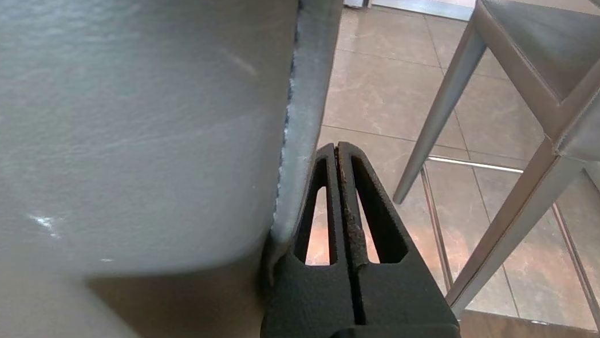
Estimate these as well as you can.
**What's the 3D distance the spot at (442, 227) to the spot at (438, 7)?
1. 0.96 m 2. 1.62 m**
2

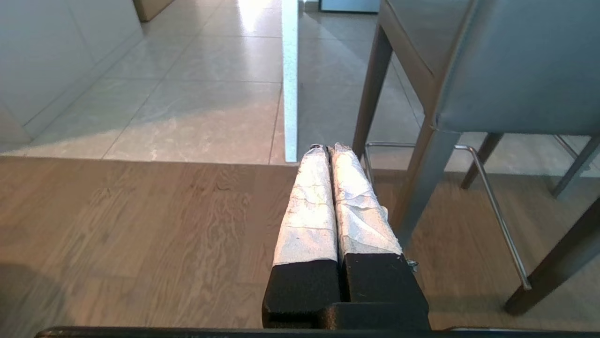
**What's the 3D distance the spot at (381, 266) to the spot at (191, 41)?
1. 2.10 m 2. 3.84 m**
1

